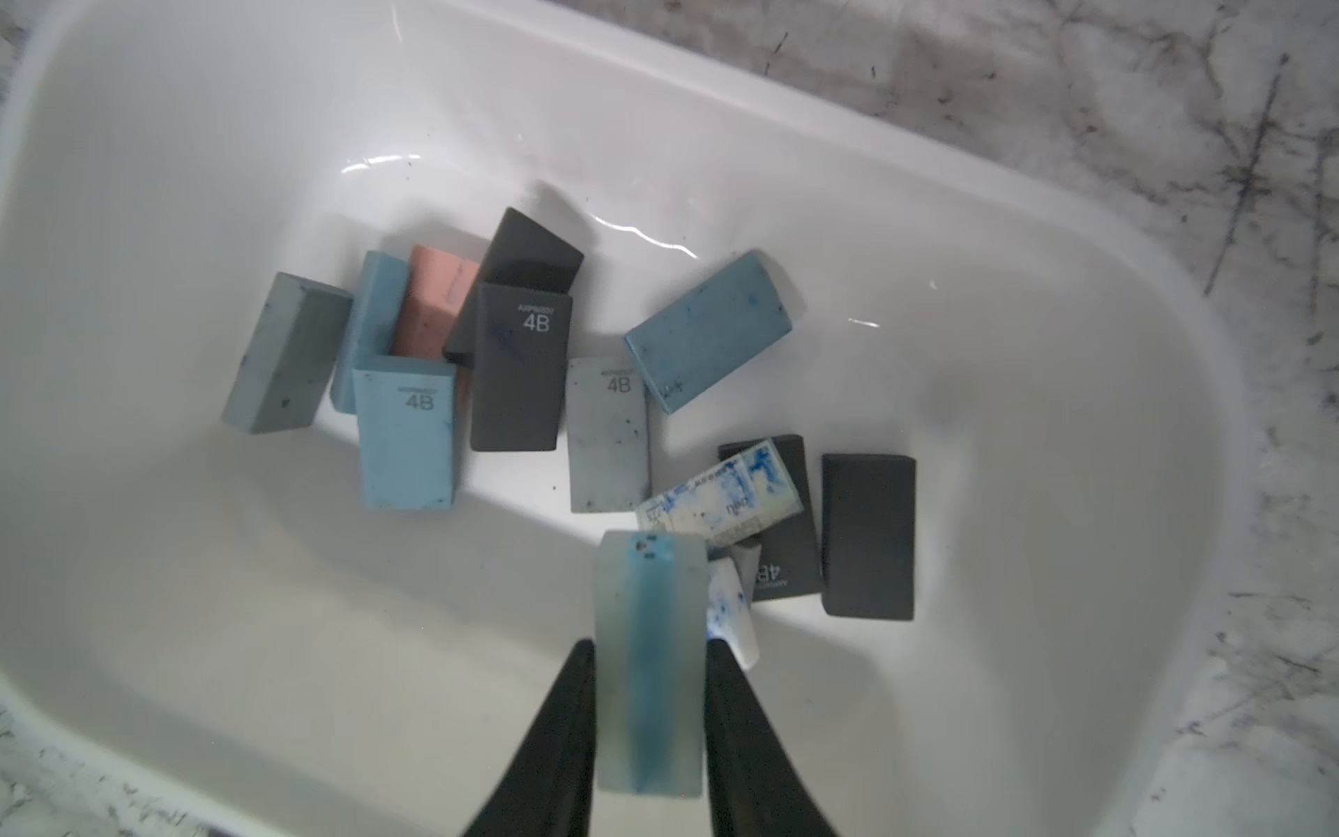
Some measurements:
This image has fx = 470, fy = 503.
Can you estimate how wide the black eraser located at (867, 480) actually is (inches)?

1.0

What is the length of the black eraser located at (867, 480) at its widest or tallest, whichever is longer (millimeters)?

46

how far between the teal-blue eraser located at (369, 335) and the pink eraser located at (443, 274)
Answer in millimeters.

27

